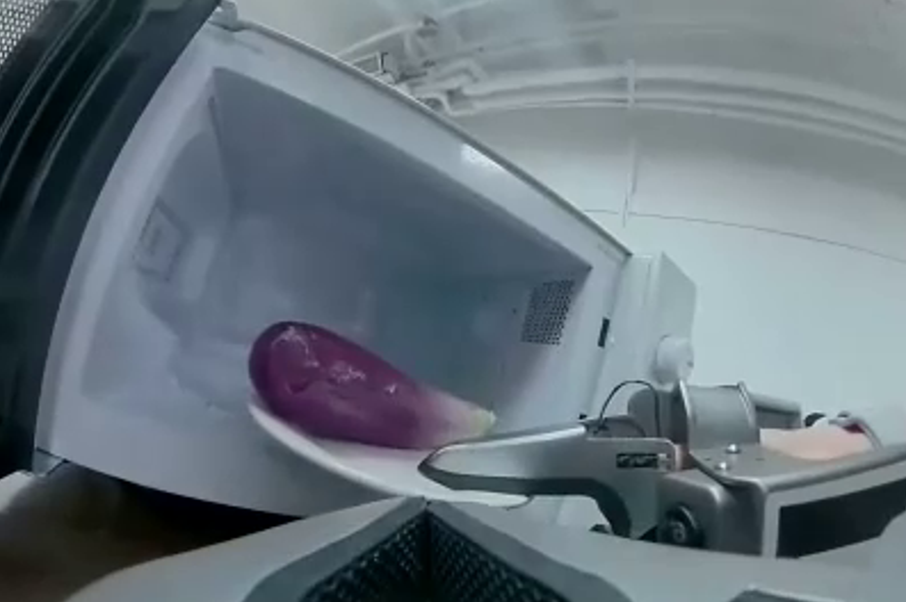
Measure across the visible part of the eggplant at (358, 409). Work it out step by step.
Actual span ≈ 4.4 cm
Opposite edges: (343, 440), (385, 359)
Span in the image = sqrt((385 - 343)^2 + (440 - 359)^2) = 91 px
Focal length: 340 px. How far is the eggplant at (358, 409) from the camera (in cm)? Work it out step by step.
Depth = focal length * actual span / span in the image = 340 * 4.4 / 91 = 16.4 cm
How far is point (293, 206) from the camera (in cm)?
34.4
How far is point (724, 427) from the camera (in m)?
0.12
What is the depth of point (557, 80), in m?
1.86
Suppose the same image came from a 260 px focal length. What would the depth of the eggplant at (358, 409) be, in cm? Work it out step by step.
Depth = focal length * actual span / span in the image = 260 * 4.4 / 91 = 12.6 cm
